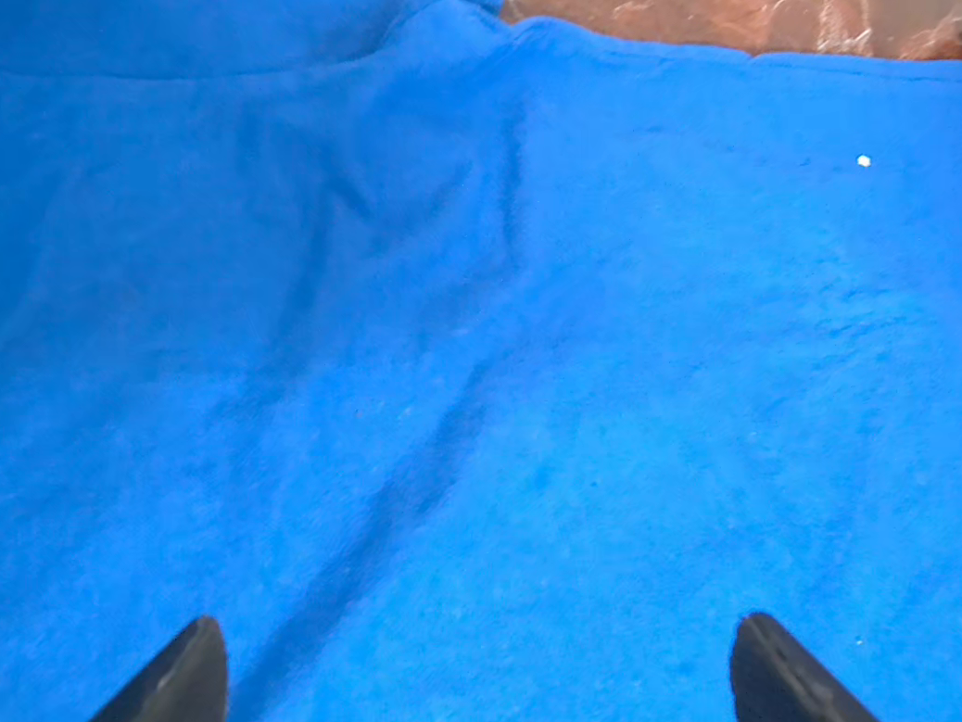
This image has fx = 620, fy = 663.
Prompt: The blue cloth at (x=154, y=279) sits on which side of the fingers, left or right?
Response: left

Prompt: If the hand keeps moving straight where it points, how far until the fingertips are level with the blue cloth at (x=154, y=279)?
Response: 0.11 m

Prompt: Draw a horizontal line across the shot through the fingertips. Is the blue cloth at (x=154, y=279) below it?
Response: no

